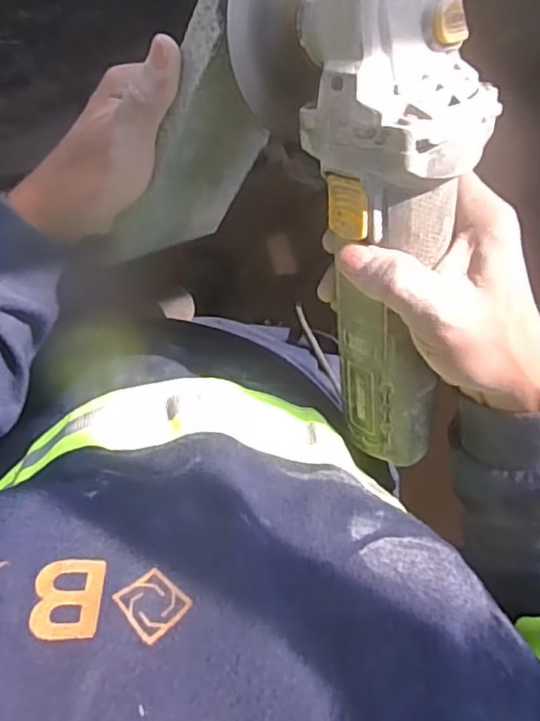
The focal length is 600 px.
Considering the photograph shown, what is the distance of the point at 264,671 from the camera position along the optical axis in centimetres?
19.8

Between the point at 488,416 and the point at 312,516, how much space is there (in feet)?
0.387

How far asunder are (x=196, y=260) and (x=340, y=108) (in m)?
1.054

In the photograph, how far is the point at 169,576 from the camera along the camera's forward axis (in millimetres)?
225

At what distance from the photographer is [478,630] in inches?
9.74

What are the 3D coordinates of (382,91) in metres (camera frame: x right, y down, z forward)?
(0.045, -0.108, 0.236)

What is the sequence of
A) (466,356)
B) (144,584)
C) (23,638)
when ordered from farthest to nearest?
(466,356), (144,584), (23,638)

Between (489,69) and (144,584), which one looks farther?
(489,69)

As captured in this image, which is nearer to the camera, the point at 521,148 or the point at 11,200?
the point at 11,200

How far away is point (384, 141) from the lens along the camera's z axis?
23.7 cm

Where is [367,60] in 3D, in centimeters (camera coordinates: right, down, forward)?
(3.8, -11.9, 23.2)

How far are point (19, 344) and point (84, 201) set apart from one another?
0.336 feet

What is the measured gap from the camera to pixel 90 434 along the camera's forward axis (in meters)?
0.294

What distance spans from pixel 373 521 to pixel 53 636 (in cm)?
14.2

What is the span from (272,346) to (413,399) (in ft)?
0.800

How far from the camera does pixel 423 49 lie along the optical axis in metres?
0.242

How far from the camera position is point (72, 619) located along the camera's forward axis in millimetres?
203

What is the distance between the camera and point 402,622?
9.14 inches

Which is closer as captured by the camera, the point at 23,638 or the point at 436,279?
the point at 23,638

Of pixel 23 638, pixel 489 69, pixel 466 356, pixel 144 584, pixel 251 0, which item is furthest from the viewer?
pixel 489 69

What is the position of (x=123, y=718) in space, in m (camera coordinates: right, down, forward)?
(-0.044, 0.105, 0.180)

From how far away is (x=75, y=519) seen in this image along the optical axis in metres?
0.239

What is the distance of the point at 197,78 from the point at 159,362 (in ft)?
0.516
